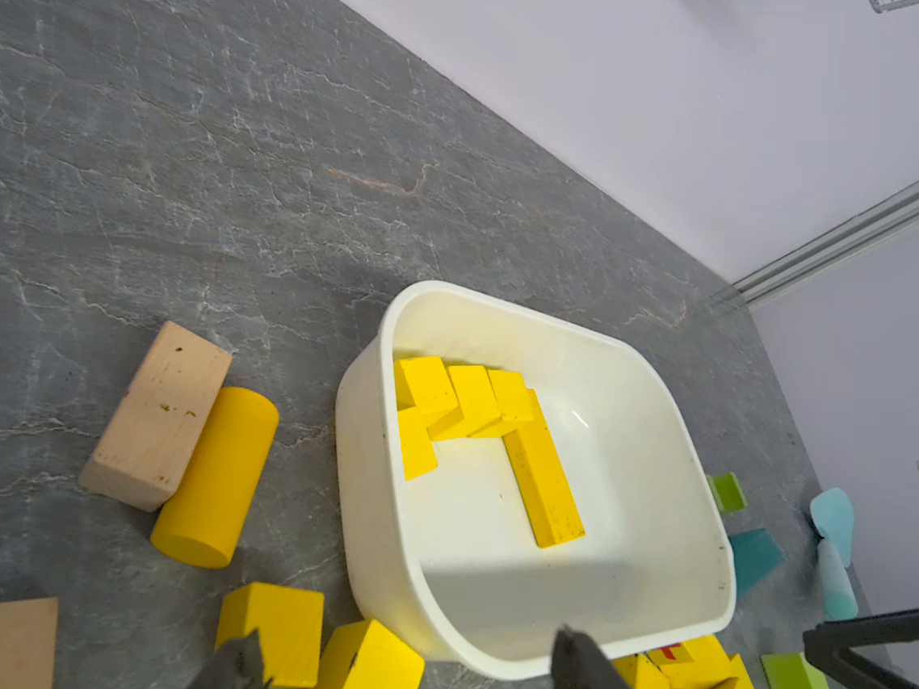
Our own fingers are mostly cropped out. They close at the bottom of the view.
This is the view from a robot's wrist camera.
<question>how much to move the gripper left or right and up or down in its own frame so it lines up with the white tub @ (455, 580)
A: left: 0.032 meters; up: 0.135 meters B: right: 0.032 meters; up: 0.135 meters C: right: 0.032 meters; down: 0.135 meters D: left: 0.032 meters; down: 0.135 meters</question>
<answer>C: right: 0.032 meters; down: 0.135 meters</answer>
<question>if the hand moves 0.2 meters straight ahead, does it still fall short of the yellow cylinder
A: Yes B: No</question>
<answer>B: No</answer>
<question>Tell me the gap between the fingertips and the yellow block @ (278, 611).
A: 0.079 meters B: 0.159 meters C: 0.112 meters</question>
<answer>C: 0.112 meters</answer>
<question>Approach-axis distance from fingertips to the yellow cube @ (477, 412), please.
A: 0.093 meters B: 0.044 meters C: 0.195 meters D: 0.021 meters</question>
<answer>C: 0.195 meters</answer>
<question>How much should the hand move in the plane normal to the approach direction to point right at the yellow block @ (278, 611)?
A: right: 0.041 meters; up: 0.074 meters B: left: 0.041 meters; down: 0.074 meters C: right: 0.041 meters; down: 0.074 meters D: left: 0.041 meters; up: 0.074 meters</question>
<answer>B: left: 0.041 meters; down: 0.074 meters</answer>
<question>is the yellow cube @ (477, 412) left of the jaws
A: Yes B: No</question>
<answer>B: No</answer>
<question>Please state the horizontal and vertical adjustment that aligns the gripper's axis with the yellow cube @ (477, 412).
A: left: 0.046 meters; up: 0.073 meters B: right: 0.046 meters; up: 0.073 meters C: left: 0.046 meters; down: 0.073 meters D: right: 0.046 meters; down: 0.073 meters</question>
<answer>D: right: 0.046 meters; down: 0.073 meters</answer>
